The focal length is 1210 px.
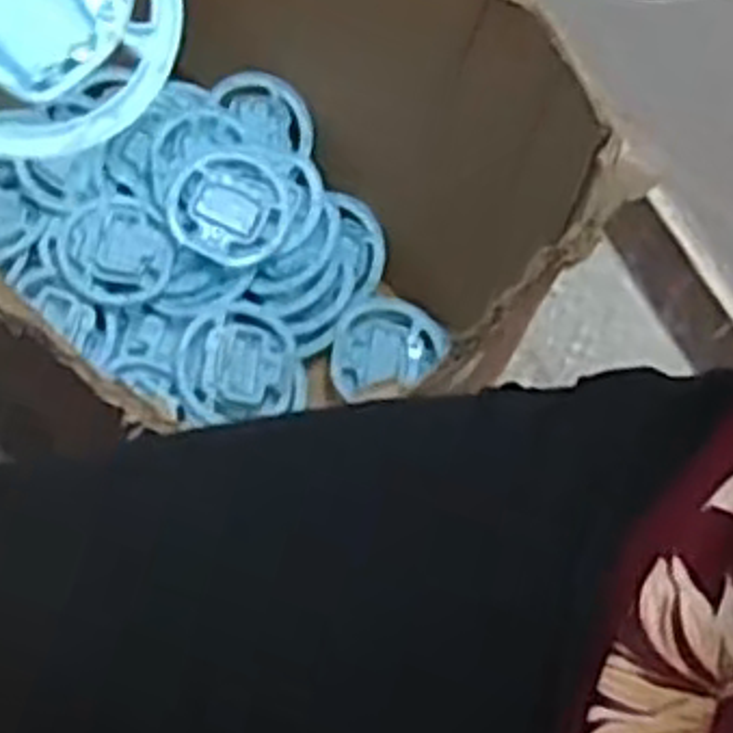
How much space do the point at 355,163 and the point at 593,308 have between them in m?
0.272

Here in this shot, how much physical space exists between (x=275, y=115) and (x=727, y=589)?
806 mm

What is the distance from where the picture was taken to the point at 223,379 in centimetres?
101.4

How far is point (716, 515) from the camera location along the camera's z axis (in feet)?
1.232

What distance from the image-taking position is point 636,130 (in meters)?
0.831

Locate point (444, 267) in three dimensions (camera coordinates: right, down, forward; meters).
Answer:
(0.069, -0.090, 1.098)

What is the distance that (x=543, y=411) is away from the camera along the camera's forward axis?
1.636 ft

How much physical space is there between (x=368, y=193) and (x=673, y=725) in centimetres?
80.5

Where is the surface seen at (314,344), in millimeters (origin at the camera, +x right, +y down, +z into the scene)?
(-46, -20, 1069)

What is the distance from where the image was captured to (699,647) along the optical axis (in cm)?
35.1

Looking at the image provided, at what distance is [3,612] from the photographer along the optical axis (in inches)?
18.98

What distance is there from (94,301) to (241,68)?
24.5 cm

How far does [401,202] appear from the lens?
1.096m

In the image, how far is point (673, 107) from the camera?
0.810 meters

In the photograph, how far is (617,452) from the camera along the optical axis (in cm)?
49.4

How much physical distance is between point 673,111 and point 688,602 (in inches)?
20.47

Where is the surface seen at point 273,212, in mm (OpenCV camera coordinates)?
(-83, -137, 1071)

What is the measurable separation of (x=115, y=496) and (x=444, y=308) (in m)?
0.637
